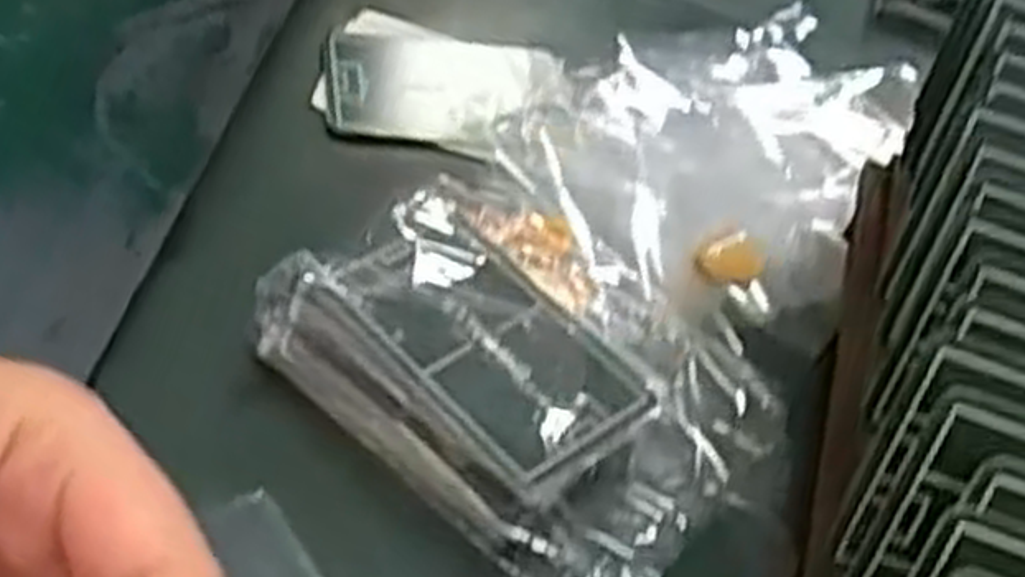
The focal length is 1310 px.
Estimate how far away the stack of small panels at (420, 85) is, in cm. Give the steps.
Edge pixels: (328, 38), (550, 90)
Real size ≈ 7.9 cm
Size in the image = √((550 − 328)² + (90 − 38)²) = 228 px
Distance = focal length × real size / size in the image = 1310 × 7.9 / 228 = 45.4 cm
